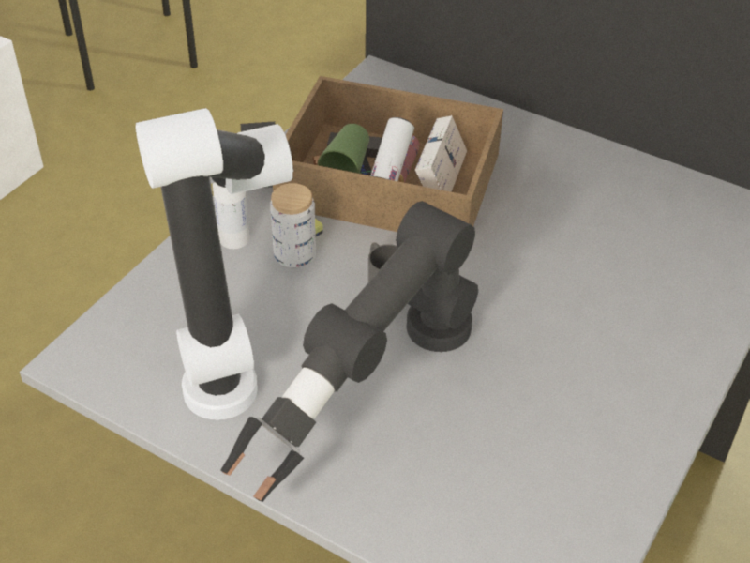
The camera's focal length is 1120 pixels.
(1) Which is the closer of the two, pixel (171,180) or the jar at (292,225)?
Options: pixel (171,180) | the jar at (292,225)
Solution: pixel (171,180)
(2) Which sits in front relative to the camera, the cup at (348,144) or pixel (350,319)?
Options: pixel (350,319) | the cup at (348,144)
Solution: pixel (350,319)
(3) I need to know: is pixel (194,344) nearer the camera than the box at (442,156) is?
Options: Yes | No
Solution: Yes
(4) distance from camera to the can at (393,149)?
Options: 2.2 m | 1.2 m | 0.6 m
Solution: 2.2 m
